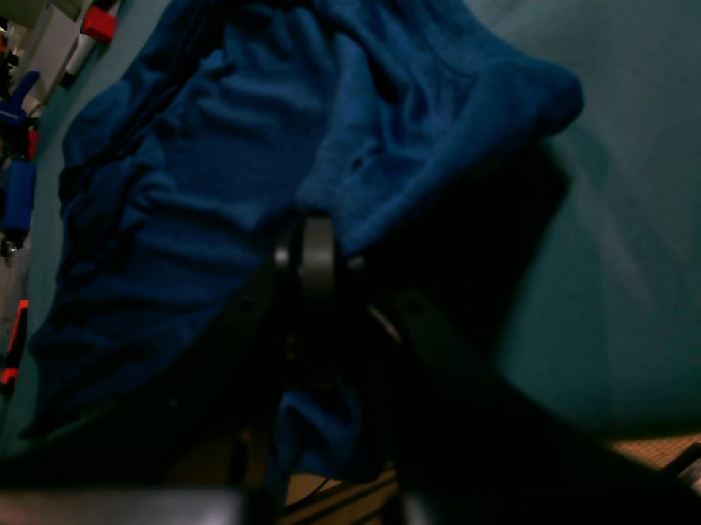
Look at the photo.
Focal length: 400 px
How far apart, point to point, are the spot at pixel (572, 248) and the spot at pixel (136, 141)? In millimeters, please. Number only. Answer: 378
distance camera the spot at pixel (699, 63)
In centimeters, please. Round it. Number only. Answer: 14
